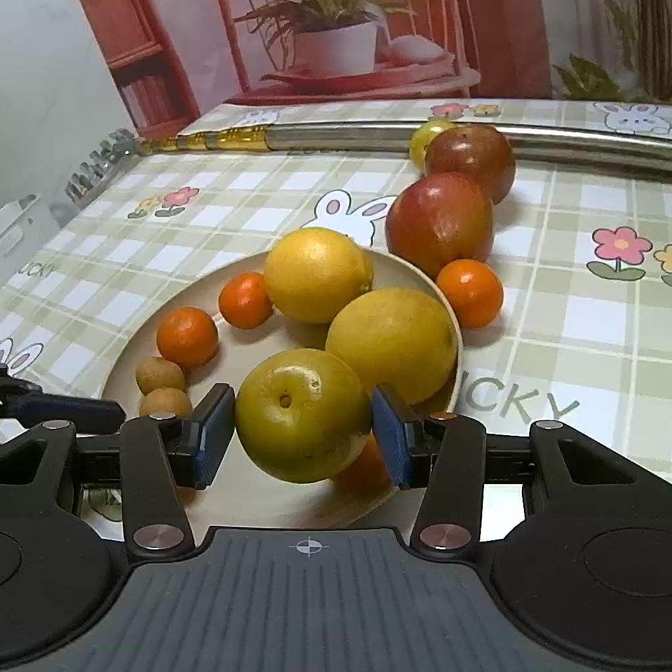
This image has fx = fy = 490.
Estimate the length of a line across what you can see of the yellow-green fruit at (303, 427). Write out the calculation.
Physical size ≈ 4.0 cm
Edge pixels: (303, 348), (303, 483)
Apparent size = 483 − 348 = 135 px
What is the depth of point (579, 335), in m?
0.23
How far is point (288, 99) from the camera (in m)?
0.83
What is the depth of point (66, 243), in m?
0.51
